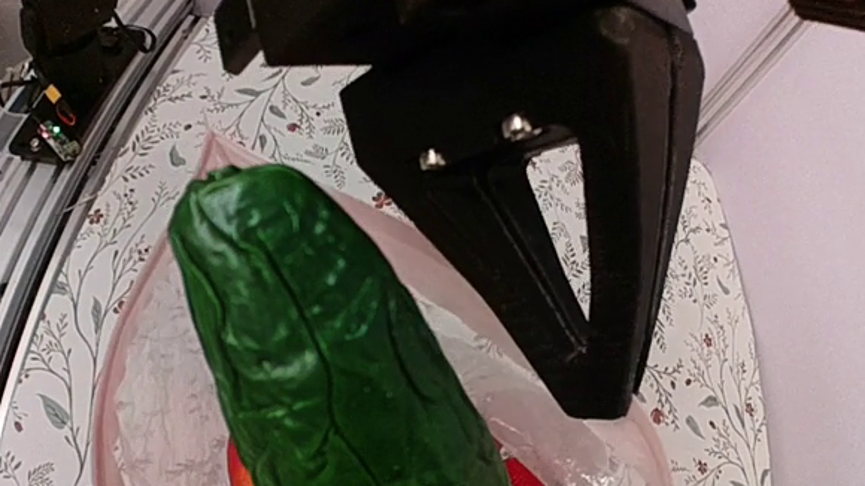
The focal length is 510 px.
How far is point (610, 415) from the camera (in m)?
0.100
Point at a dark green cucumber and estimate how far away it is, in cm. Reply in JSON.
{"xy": [364, 443], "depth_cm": 6.1}
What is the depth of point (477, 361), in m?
0.385
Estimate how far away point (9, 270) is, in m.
0.320
